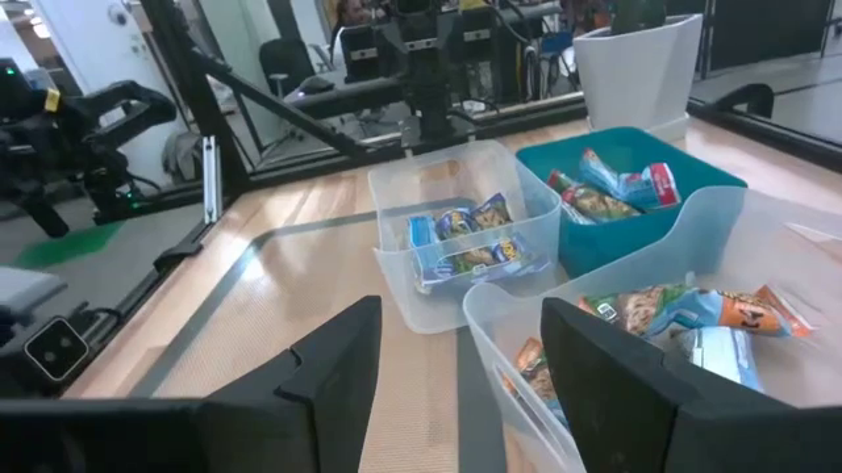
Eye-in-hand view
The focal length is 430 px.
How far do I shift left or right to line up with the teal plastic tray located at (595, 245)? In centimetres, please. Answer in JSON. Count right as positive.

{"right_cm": 11.0}

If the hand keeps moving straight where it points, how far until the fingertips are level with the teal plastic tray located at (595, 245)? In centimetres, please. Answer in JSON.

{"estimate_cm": 18.4}

